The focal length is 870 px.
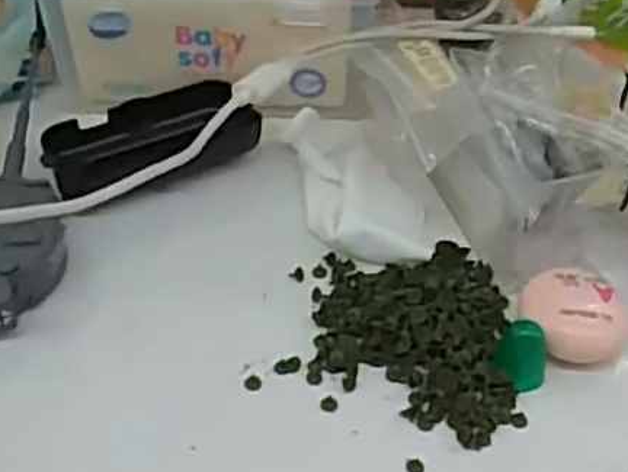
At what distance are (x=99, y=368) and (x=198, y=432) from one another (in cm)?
5.4

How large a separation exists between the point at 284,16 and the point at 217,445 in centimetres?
22.3

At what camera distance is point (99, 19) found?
466 mm

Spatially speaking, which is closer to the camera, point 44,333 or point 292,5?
point 44,333

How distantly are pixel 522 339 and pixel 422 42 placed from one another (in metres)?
0.158

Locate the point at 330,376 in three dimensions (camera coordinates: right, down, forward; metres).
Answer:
(0.007, 0.061, 0.376)

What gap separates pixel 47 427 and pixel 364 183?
19.3 centimetres

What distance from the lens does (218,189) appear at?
0.456 meters

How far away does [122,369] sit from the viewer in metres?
0.377

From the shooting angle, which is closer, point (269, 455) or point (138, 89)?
point (269, 455)

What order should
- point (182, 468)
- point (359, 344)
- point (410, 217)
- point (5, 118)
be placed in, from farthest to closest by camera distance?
point (5, 118) → point (410, 217) → point (359, 344) → point (182, 468)

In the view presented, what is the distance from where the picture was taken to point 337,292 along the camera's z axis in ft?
1.330

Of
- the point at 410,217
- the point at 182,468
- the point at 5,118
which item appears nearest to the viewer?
the point at 182,468

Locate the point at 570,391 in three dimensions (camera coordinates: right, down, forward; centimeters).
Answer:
(11.0, 6.7, 37.0)

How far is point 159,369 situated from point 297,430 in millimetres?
67

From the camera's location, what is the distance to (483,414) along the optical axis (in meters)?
0.361

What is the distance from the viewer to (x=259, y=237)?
0.434 m

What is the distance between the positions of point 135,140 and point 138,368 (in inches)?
5.93

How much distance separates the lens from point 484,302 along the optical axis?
1.313 ft

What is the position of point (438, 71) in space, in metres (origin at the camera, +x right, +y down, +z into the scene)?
(0.059, -0.078, 0.415)

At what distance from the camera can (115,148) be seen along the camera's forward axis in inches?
18.67

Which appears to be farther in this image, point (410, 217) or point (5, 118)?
point (5, 118)

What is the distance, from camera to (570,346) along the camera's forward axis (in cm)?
37.4
